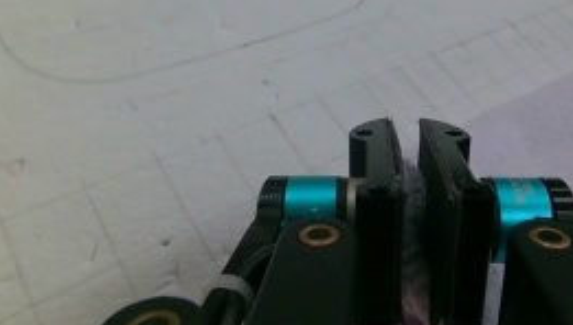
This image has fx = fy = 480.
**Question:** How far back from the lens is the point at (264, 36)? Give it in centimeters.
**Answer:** roughly 18.3cm

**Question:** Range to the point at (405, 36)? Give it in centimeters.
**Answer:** roughly 19.8cm

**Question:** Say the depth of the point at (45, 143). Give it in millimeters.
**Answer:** roughly 144mm

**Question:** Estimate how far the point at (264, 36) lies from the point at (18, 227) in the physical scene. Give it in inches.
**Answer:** roughly 4.0in

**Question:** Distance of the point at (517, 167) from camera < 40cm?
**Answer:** yes

